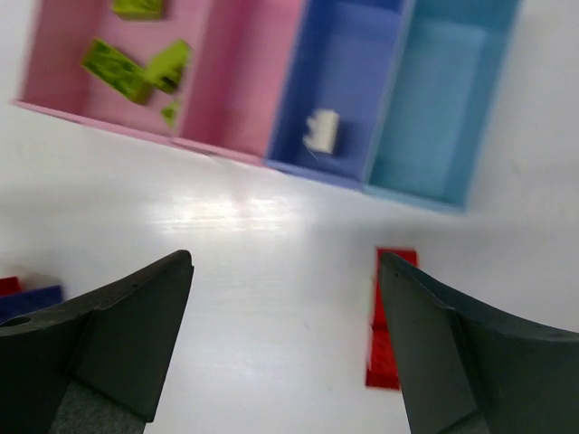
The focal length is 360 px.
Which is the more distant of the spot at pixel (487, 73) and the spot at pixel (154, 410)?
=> The spot at pixel (487, 73)
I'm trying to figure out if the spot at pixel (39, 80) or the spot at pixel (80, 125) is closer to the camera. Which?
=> The spot at pixel (39, 80)
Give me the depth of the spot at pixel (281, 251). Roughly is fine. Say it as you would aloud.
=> Thirty-four centimetres
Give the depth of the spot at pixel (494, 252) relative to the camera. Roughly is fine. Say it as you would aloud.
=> Thirty-one centimetres
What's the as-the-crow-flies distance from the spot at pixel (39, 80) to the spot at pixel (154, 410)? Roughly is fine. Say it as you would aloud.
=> Thirty-two centimetres
